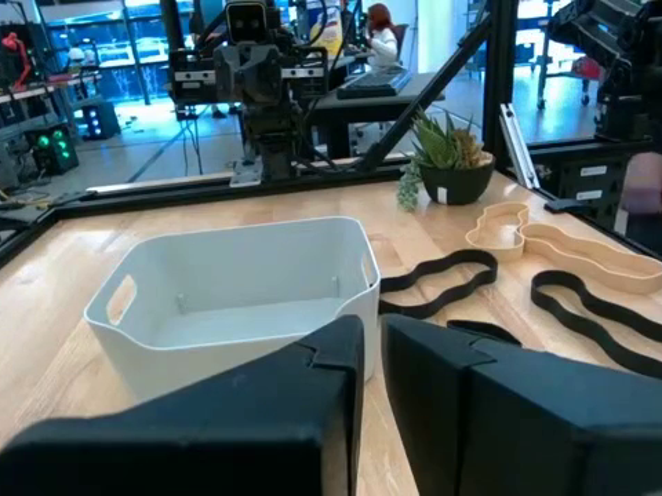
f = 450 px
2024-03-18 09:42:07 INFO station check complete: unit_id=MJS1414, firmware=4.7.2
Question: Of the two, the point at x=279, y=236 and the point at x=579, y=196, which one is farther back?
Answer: The point at x=579, y=196.

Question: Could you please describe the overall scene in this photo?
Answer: A robot gripper is held over a wooden tabletop with an open container, several loose curvy bands and a potted plant on it. Behind the table there is robotic equipment in a bright workspace with large windows. A person is sitting in the background.

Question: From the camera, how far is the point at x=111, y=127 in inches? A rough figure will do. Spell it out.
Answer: One hundred seventy-two inches.

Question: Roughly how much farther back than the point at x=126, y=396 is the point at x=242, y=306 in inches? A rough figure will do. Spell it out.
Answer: Four inches.

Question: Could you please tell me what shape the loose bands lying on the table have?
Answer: They are elongated closed loops with wavy, curving outlines.

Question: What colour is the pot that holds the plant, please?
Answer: Black or very dark grey

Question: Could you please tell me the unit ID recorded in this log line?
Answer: The unit ID recorded in the log line is MJS1414.

